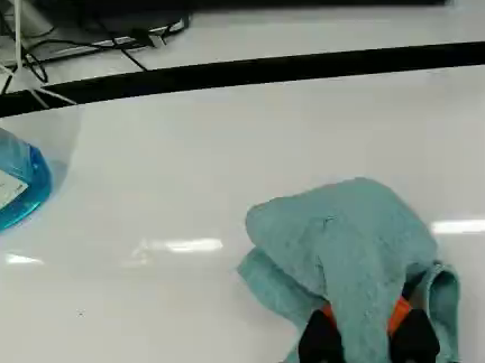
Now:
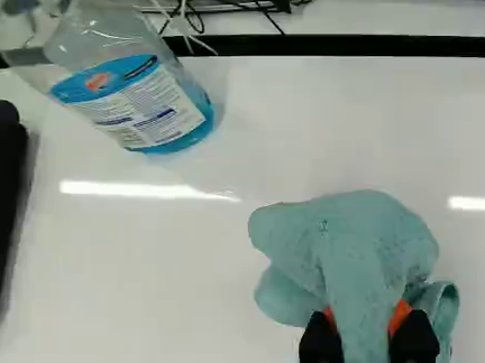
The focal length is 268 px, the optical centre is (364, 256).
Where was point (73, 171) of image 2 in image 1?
out of view
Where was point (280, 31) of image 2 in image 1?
[142, 68]
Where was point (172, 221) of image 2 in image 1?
out of view
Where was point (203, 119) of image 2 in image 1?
[24, 186]
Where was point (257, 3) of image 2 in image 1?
[114, 41]
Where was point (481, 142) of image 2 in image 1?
[407, 174]
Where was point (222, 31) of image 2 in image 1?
[75, 77]
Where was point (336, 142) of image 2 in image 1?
[212, 195]
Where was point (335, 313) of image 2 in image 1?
moved
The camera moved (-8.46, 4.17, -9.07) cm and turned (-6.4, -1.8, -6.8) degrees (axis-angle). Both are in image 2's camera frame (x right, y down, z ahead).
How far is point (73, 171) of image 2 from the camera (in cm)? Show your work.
Same point in image 1: out of view, so can't triangulate
Estimated depth ≈ 31.9 cm
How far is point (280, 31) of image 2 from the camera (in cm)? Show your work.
Same point in image 1: (142, 68)
Lens distortion: too large to triangulate
Estimated depth ≈ 34.2 cm
